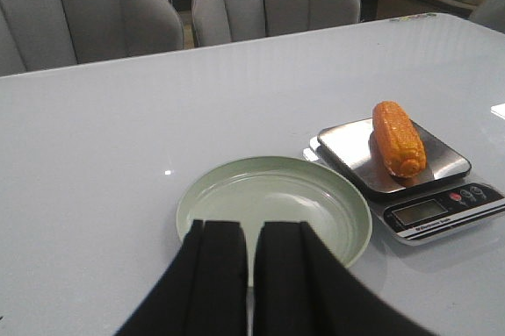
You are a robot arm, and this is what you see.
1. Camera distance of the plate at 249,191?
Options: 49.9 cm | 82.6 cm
49.9 cm
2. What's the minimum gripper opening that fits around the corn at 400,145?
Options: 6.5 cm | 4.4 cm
4.4 cm
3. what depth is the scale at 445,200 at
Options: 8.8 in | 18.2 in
18.2 in
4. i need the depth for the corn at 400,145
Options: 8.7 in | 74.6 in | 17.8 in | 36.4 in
17.8 in
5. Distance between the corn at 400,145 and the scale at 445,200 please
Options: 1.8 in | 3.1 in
3.1 in
